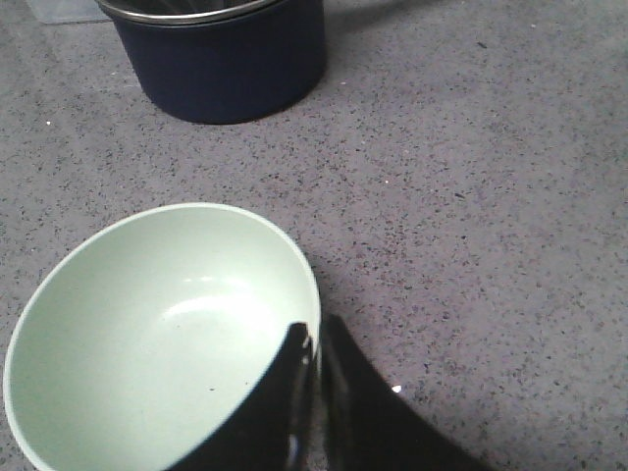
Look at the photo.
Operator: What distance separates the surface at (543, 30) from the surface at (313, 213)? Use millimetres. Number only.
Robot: 275
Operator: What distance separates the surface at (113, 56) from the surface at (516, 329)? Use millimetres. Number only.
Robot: 410
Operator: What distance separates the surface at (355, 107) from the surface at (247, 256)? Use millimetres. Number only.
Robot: 176
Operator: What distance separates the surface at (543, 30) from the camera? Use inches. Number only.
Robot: 16.5
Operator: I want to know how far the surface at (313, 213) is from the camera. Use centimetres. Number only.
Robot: 31.3
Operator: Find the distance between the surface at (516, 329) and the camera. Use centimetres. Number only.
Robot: 25.2
